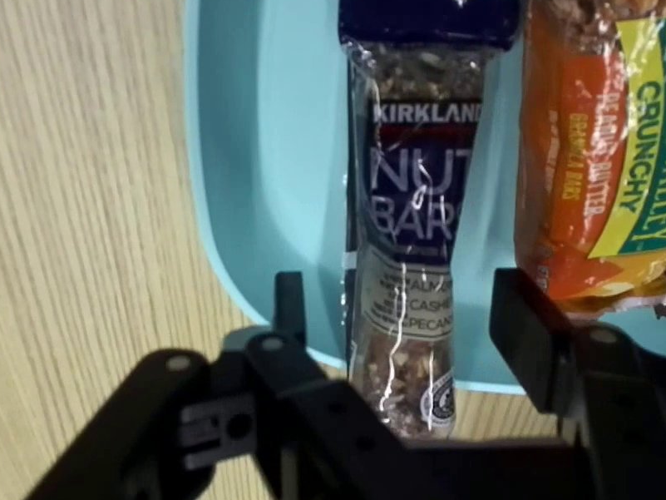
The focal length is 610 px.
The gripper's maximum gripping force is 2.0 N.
camera to the dark blue nut bar at (416, 198) distance pls
Give it in cm. Round it.
approx. 17 centimetres
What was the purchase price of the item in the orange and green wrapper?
The purchase price cannot be determined from the photo.
Compute the depth of the spot at (393, 370) in camera coordinates. Give it in cm. Round it.
approx. 19 centimetres
Which of the two, the spot at (663, 27) or the blue tray at (227, 114), is further from the camera?
the blue tray at (227, 114)
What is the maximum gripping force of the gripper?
2.0 N
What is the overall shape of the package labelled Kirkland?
Long and narrow, roughly rectangular
need distance the blue tray at (227, 114) to the dark blue nut bar at (416, 198)
Give it in cm. Round it.
approx. 6 centimetres
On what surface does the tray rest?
The tray rests on a light surface with a wood-grain pattern.
